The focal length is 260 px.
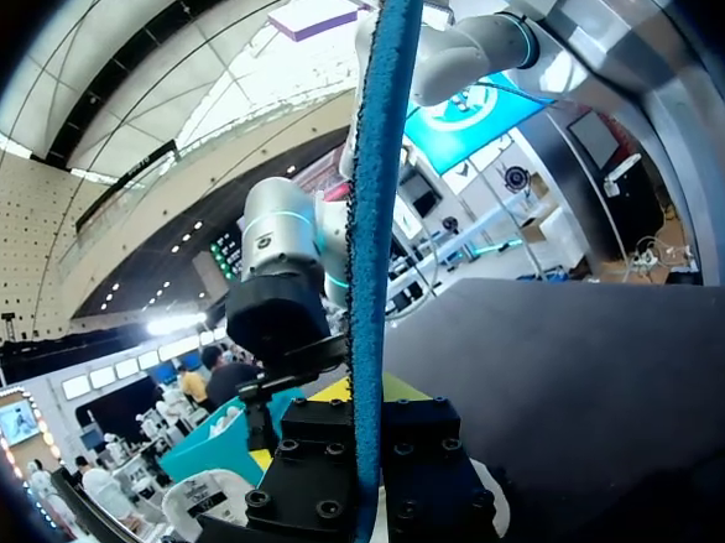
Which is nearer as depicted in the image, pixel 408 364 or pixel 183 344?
pixel 408 364

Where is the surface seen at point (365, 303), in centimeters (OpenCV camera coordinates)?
(0.1, 0.6, 5.2)

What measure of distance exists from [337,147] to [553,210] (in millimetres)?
5832

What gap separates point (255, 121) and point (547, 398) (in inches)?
258.17

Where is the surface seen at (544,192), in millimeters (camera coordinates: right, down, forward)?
(1885, -831, 2145)

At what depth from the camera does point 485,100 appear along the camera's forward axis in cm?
109.6

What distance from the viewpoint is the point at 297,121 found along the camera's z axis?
5201mm

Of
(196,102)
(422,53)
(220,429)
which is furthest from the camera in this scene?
(196,102)

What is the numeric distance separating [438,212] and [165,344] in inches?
299.29

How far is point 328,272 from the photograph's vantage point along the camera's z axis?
380 mm

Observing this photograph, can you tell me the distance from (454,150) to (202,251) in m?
6.890

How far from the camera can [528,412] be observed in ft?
0.670

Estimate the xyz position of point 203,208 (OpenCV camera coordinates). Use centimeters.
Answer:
(-386.8, -153.1, 538.8)

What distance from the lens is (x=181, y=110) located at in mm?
3690

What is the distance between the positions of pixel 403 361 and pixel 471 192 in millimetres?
4129

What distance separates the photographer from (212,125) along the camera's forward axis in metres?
4.591

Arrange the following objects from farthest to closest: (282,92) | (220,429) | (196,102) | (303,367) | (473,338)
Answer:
(282,92)
(196,102)
(220,429)
(473,338)
(303,367)

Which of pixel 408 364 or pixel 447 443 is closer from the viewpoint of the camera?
pixel 447 443

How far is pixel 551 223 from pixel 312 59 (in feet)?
17.468

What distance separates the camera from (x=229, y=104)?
4.341 metres

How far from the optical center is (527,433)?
18.0 centimetres

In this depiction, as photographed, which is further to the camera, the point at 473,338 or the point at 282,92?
the point at 282,92

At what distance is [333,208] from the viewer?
14.18 inches
